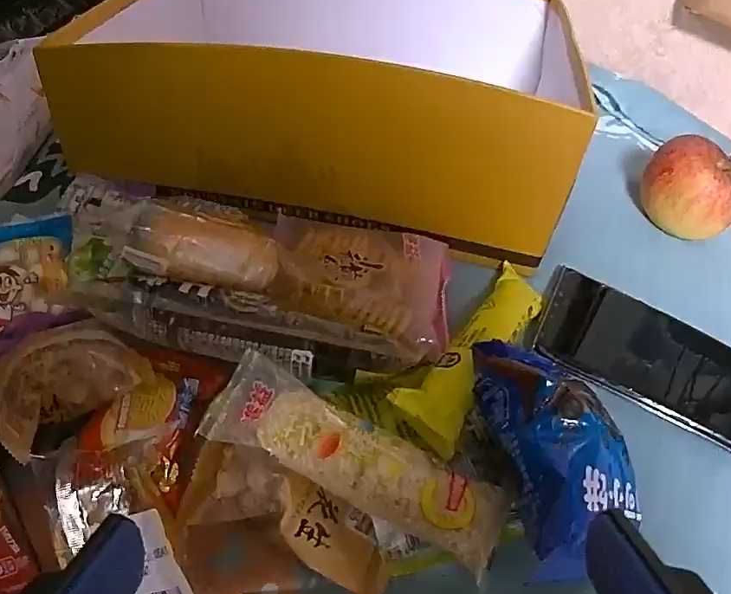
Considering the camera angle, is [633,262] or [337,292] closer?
[337,292]

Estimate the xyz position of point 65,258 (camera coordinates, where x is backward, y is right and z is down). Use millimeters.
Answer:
(-251, -158, -25)

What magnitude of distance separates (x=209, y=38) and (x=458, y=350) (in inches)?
16.46

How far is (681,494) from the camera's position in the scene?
0.229 meters

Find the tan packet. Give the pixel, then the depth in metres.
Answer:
(326, 535), 0.197 metres

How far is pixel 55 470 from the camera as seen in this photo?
197 mm

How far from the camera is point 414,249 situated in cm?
29.2

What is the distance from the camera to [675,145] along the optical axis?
0.328m

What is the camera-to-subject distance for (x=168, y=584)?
6.53 inches

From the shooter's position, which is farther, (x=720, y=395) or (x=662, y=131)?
(x=662, y=131)

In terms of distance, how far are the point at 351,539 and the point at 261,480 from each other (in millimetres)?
44

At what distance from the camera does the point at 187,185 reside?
0.325 m

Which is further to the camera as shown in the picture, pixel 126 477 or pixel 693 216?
pixel 693 216

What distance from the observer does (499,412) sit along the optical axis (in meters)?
0.212

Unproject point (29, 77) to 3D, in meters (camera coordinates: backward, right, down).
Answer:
(-0.370, -0.289, -0.202)

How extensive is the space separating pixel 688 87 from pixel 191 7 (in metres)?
0.527

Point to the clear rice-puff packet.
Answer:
[373,457]

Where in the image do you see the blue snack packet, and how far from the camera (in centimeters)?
(555, 457), 17.9 centimeters

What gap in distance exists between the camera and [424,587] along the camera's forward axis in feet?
0.664

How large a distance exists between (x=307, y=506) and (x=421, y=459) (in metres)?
0.049
